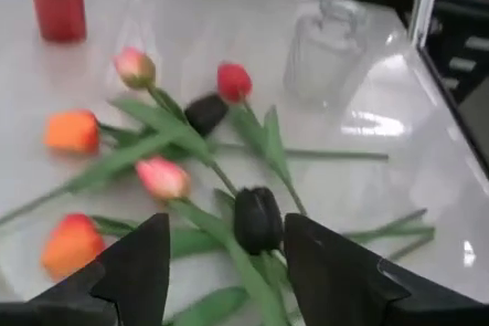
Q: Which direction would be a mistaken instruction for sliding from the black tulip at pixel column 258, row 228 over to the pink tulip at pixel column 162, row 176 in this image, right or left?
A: right
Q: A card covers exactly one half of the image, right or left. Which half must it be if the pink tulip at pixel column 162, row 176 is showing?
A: right
